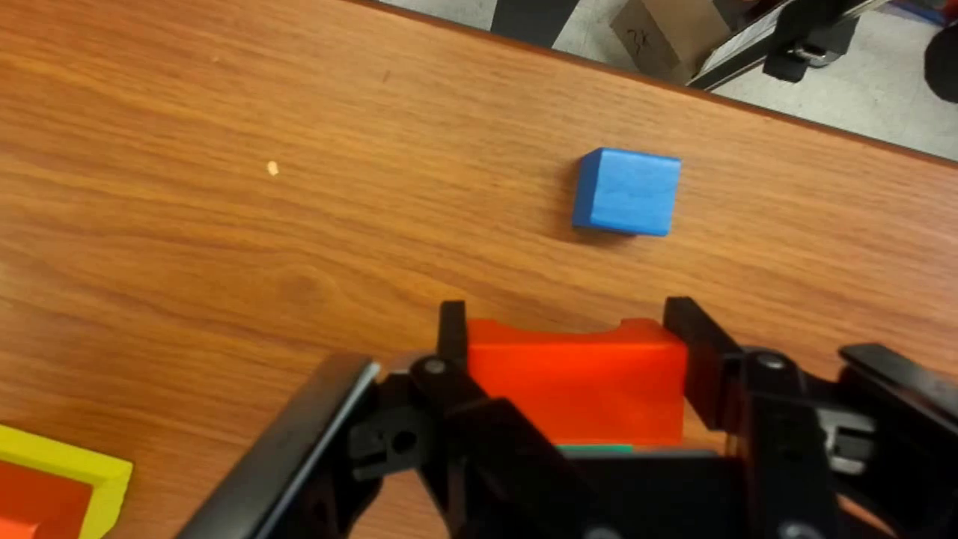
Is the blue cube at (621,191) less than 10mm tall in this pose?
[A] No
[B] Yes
A
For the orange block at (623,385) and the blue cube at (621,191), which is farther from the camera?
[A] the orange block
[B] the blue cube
B
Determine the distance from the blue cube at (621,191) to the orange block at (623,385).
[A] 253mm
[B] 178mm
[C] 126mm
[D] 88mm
D
